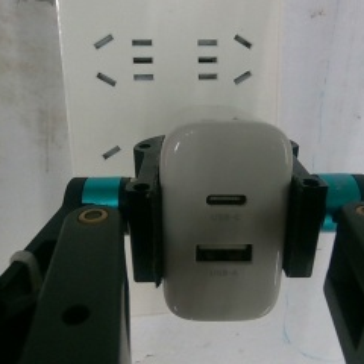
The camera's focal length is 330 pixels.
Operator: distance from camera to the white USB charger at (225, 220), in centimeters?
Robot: about 9.1cm
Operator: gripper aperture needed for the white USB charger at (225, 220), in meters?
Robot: about 0.034m
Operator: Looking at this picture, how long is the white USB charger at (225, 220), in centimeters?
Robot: about 5.9cm
